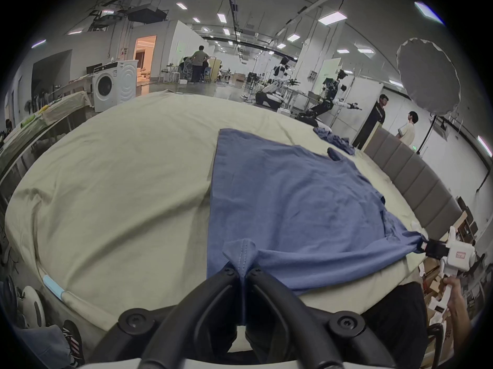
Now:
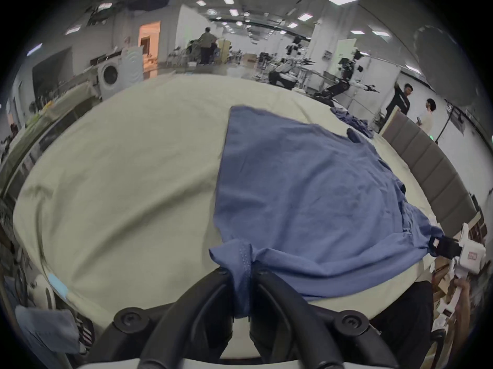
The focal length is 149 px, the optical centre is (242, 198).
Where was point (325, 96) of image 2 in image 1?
[309, 116]
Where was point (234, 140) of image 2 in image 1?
[222, 161]
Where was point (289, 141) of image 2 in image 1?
[272, 162]
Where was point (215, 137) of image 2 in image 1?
[206, 158]
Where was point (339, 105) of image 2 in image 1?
[323, 124]
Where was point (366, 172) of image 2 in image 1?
[344, 187]
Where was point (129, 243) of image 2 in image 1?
[128, 250]
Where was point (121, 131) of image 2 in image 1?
[118, 146]
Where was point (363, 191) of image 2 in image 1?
[342, 204]
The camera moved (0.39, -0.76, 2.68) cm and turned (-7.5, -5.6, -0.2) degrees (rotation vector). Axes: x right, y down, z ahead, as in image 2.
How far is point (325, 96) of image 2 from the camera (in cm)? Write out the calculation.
Match in image 1: (309, 116)
Lens distortion: too large to triangulate
Depth by eye ≈ 195.9 cm
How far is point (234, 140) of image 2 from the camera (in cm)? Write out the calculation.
Match in image 1: (222, 161)
Lens distortion: small
With the camera's turn undone = (222, 161) rotated by (7.5, 5.6, 0.2) degrees = (236, 140)
Disparity in x = 236 - 234 = 2 px, too small to triangulate
Depth by eye ≈ 25.7 cm
